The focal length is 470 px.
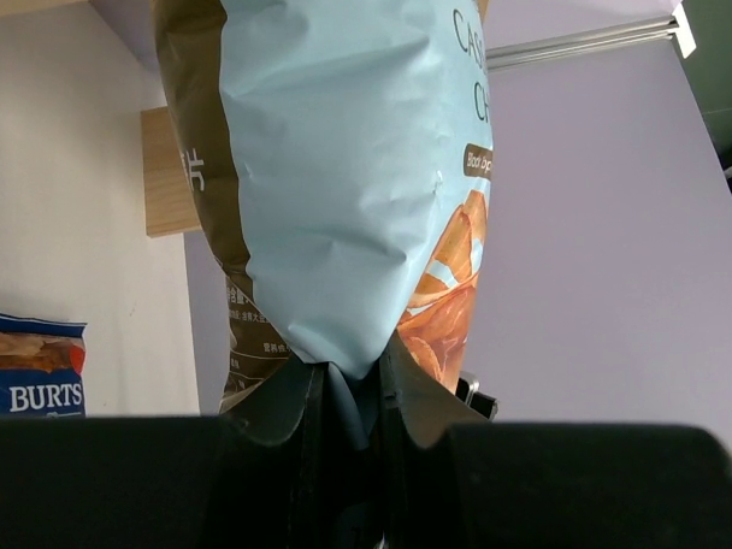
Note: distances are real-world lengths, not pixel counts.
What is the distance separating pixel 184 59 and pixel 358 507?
10.5cm

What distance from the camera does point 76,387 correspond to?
41.2 cm

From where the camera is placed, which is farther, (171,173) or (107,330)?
(171,173)

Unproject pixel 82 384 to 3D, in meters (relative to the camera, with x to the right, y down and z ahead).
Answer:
(-0.283, 0.110, 0.462)

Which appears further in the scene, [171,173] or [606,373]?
[606,373]

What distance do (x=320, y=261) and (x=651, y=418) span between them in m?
0.825

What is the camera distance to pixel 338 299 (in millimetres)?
102

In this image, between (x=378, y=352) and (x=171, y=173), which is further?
(x=171, y=173)

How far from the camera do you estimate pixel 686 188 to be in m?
0.803

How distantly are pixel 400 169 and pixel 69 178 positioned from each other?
1.697 ft

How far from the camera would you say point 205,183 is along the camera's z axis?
10.7 cm

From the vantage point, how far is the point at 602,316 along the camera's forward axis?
776mm

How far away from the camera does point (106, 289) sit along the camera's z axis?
53.4 cm

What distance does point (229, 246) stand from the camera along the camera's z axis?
10.7 cm

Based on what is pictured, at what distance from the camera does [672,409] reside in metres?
0.741

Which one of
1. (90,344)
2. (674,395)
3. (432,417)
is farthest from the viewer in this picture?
(674,395)

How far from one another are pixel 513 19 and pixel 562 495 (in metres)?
0.914

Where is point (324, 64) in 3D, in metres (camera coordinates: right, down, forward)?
(-0.009, -0.045, 0.101)

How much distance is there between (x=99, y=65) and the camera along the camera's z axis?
1.979 ft

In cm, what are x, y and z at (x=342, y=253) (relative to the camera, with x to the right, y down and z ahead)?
(-0.5, -0.5, 10.3)

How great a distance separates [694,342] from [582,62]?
53.1 centimetres

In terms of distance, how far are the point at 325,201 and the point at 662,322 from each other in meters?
0.835

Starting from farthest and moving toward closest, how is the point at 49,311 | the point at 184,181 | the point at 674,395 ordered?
the point at 674,395
the point at 184,181
the point at 49,311
